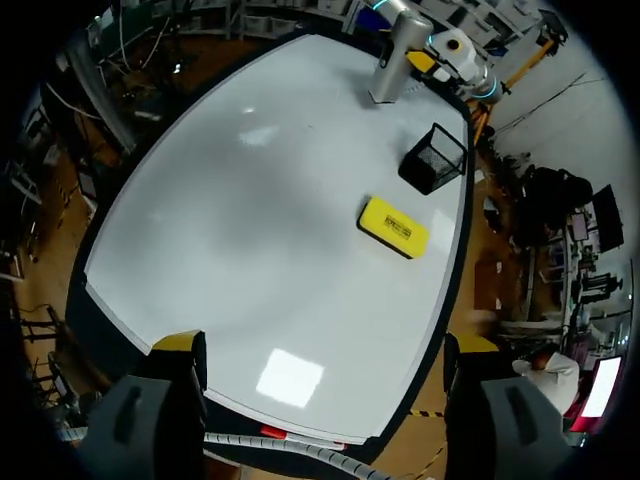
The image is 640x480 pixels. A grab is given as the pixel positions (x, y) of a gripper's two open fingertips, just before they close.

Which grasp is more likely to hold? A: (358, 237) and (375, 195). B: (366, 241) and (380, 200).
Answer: B

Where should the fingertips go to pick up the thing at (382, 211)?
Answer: [[388, 260], [409, 214]]

